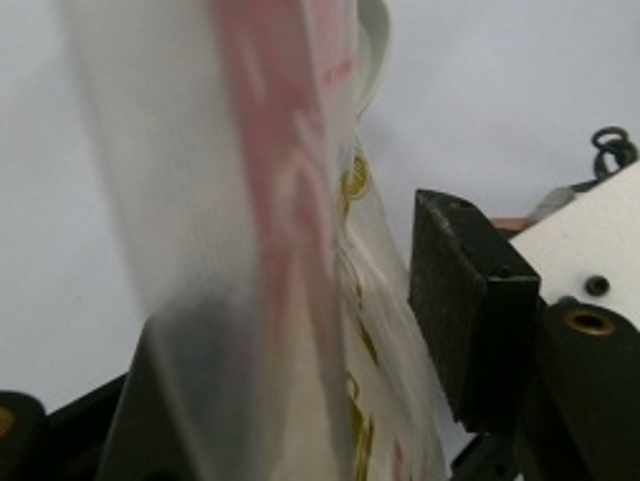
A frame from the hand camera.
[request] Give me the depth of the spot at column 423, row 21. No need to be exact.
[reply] 35 cm.
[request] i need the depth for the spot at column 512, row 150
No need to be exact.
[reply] 34 cm.
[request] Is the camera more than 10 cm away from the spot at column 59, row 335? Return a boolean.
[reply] True
